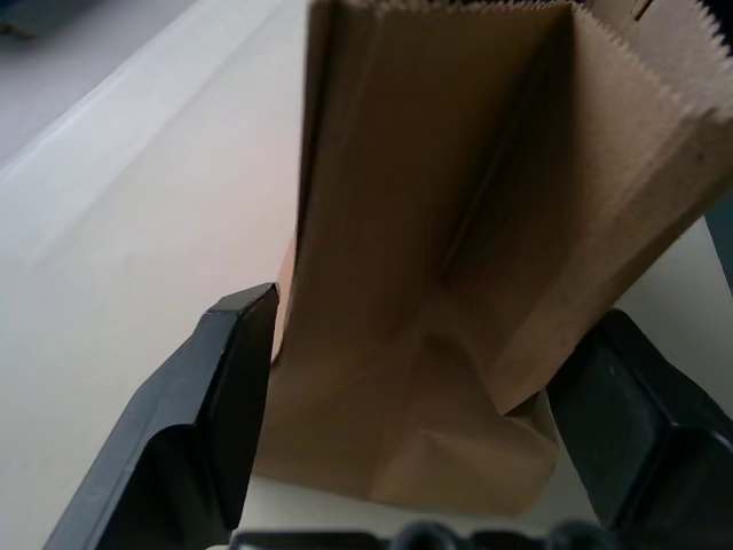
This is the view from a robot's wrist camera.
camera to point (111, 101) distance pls Close to 0.260 m.
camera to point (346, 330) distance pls Close to 0.089 m.
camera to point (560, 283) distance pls Close to 0.063 m.
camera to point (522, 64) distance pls Close to 0.064 m.
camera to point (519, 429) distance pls Close to 0.096 m.
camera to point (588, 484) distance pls Close to 0.077 m.
